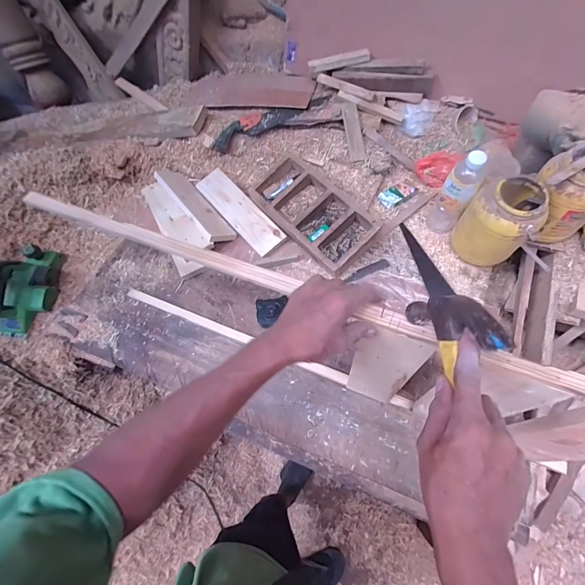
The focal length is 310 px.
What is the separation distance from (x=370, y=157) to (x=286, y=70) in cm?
45.2

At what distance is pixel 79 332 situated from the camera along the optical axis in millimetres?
838

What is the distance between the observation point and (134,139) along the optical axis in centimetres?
109.3

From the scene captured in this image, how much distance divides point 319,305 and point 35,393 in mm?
920

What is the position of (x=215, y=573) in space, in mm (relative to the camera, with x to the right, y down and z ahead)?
(-129, 471, 526)

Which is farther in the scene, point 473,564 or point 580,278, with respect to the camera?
point 580,278

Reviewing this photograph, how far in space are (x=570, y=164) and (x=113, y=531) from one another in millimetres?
990

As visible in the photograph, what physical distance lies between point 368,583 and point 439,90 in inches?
66.54

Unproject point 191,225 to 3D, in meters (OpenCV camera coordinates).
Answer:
(-0.302, -0.201, 0.940)

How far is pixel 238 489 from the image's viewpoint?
1256 millimetres

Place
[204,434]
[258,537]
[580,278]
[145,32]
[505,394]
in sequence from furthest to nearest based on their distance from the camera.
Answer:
[145,32]
[580,278]
[258,537]
[505,394]
[204,434]

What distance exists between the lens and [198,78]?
1.177m

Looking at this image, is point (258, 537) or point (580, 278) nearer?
point (258, 537)

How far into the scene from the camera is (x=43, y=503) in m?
0.257

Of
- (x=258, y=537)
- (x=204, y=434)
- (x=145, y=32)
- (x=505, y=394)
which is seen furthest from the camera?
(x=145, y=32)

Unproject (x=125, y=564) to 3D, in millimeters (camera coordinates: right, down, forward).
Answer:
(-565, 922, 1061)

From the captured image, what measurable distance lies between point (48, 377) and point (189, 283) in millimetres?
466

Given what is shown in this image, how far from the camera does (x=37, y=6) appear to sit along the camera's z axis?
1.236 meters

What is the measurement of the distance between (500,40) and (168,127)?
1.039m

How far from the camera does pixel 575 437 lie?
1.507 feet

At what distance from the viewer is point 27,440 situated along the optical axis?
85.8cm

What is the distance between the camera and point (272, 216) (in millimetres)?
895
